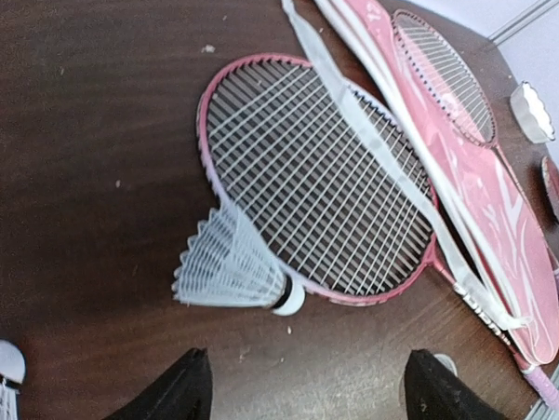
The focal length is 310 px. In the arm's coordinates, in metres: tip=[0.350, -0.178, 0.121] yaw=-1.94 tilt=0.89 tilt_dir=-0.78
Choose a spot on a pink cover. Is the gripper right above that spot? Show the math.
Pink cover: at (503, 215)
Where the gripper would land: (233, 344)
Error right in the image ≈ 0.352 m
Error up in the image ≈ 0.141 m
Image right, in the arm's axes = (cos(yaw), sin(yaw)) = (cos(-1.94), sin(-1.94)) = (-0.361, -0.933)
Image up, in the arm's axes = (-sin(yaw), cos(yaw)) = (0.933, -0.361)
Move = error right · image right + error up · image up = 0.352 · (-0.361, -0.933) + 0.141 · (0.933, -0.361) = (0.004, -0.379) m
New position = tip + move = (0.350, -0.178) + (0.004, -0.379) = (0.354, -0.557) m
Length of the move = √(0.004² + (-0.379)²) = 0.379 m
Lined up (within 0.02 m)? 0.379 ≥ 0.02, so no
